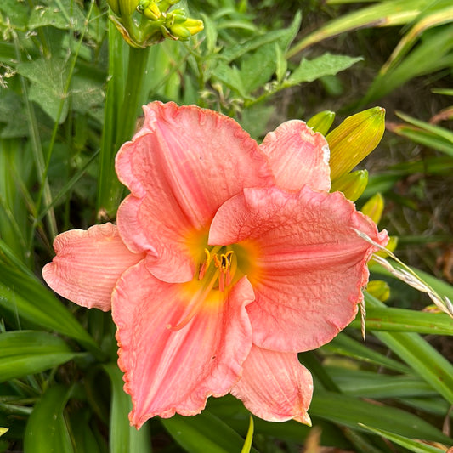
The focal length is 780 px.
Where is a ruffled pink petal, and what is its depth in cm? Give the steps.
Pixel: (299, 263)
Edge pixels: (274, 188), (325, 342)
Size in the image = √((325 - 274)² + (342 - 188)²) = 162 px
True size ≈ 6.2 cm
Distance = focal length · true size / size in the image = 780 · 6.2 / 162 = 29.9 cm
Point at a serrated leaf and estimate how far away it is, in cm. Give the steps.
Pixel: (320, 67)
Edge pixels: (285, 82), (361, 57)
Size in the image = √((361 - 285)² + (82 - 57)²) = 80 px
True size ≈ 3.8 cm
Distance = focal length · true size / size in the image = 780 · 3.8 / 80 = 37.0 cm
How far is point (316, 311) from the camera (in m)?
0.296
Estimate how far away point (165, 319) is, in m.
0.302
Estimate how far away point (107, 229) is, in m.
0.298
